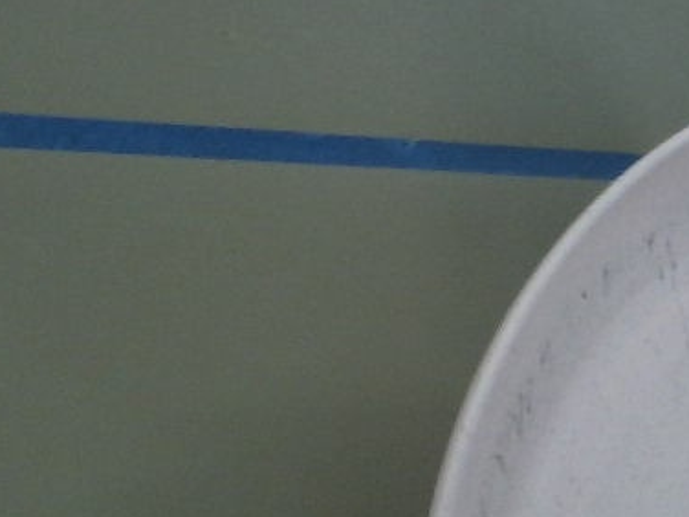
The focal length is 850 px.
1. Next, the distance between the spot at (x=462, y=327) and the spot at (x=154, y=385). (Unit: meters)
0.099 m
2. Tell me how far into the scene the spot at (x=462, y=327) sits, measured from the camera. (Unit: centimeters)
27.9 cm
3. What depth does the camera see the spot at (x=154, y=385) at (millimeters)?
253 mm
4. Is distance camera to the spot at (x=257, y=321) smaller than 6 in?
no
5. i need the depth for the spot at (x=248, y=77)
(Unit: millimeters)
259 mm
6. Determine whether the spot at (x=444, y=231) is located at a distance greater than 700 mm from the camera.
no
